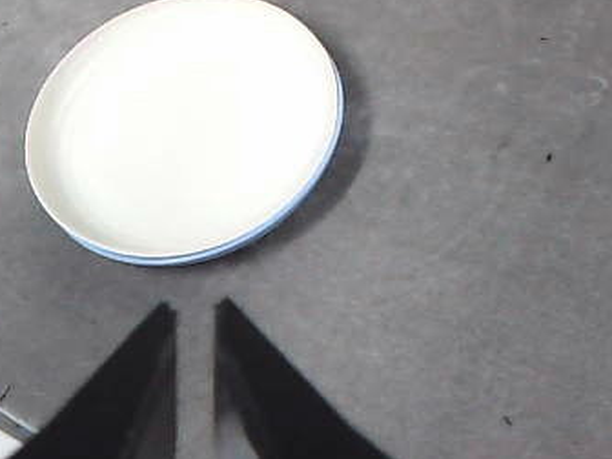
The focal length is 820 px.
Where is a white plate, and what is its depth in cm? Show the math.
Position in the image: (186, 124)
Edges: (40, 201), (328, 57)
Apparent size = √((328 − 40)² + (201 − 57)²) = 322 px
Actual size ≈ 20.1 cm
Distance = focal length × actual size / apparent size = 820 × 20.1 / 322 = 51.2 cm
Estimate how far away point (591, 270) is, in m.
0.405
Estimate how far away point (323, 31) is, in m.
0.559
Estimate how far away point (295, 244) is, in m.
0.465
